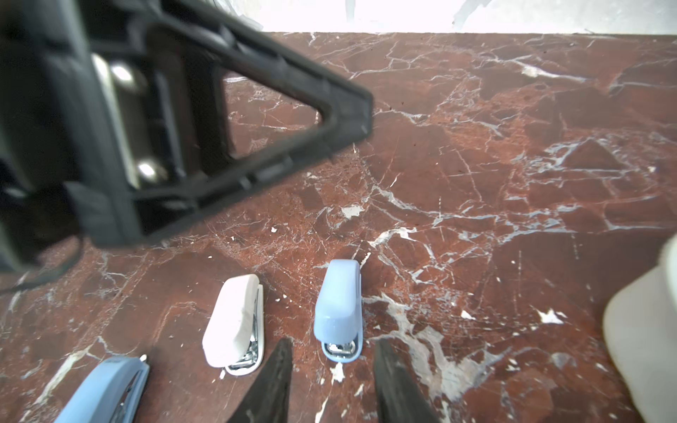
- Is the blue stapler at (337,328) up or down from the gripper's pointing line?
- Down.
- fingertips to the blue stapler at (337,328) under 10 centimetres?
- Yes.
